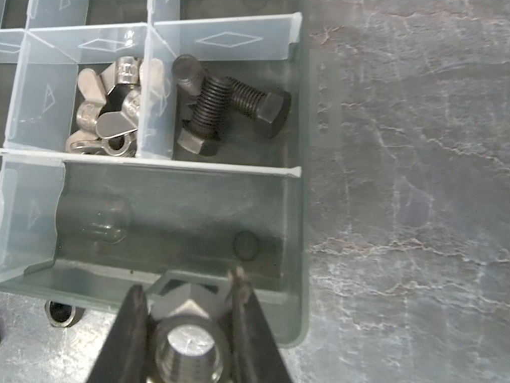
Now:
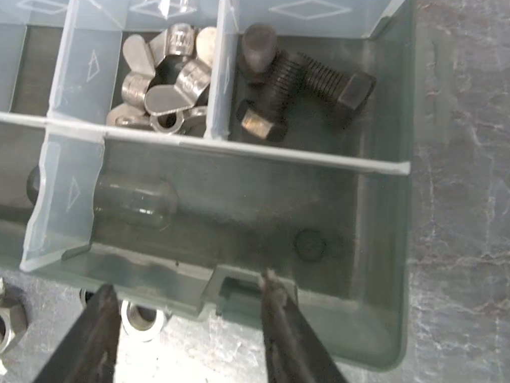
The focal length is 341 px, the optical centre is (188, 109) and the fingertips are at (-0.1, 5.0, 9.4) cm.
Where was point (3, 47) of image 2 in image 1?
out of view
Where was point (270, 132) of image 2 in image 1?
[202, 148]
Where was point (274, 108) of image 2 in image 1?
[206, 127]
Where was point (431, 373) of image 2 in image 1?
[353, 352]
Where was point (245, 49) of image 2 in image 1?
[175, 77]
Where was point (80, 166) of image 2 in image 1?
[39, 189]
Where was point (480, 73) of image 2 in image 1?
[383, 84]
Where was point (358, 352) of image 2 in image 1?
[281, 338]
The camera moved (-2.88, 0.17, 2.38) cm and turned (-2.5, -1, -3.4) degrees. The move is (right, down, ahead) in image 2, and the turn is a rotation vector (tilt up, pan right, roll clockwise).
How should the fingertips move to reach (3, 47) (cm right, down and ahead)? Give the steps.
Match in image 1: out of view, so can't triangulate
Estimated depth ≈ 21.5 cm
Right of the camera ≈ -11.7 cm
Down from the camera ≈ -3.7 cm
From the fingertips = (right, down, depth) - fingertips = (-11.7, -3.7, 21.5) - (-0.1, 5.0, 9.4) = (-11.6, -8.7, 12.1) cm
Between the fingers? no
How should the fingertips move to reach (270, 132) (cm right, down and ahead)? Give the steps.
Match in image 1: (202, 148)
Lens distortion: small
Corrected for the turn = (202, 148) rotated by (2.5, 1, 3.4) degrees = (206, 134)
Disparity in x = 206 - 270 = -64 px
Pixels from centre = 206 - 188 = 18 px
Depth = (focal length · move right - pixels from centre · move ahead) / disparity = (341 · (-2.88) - 18 · 2.38) / (-64) = (-982.08 - 42.84) / (-64) = -1024.92 / (-64) = 16.0 cm
Right of the camera = (x - centre x) · depth / focal length = (270 - 188) · 16.0 / 341 = 3.8 cm
Down from the camera = (y - centre y) · depth / focal length = (132 - 109) · 16.0 / 341 = 1.1 cm
From the fingertips = (right, down, depth) - fingertips = (3.8, 1.1, 16.0) - (-0.1, 5.0, 9.4) = (3.9, -3.9, 6.6) cm
Between the fingers? no
